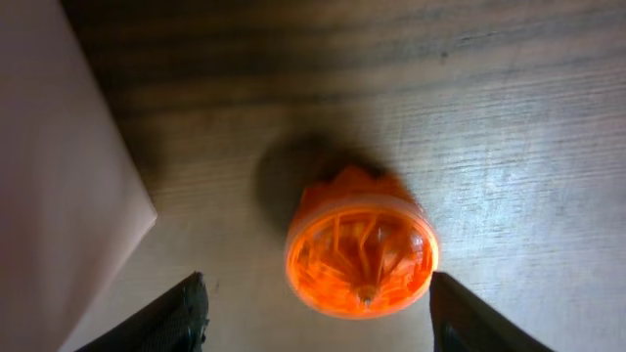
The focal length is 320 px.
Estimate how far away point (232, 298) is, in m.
0.150
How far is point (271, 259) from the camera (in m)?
0.137
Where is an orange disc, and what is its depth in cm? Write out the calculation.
Location: (362, 258)
Opposite edges: (289, 283), (422, 213)
Size in the image = √((422 - 289)² + (283 - 213)²) = 150 px
Physical size ≈ 4.9 cm
Depth = focal length · physical size / size in the image = 320 · 4.9 / 150 = 10.5 cm
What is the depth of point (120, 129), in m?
0.110
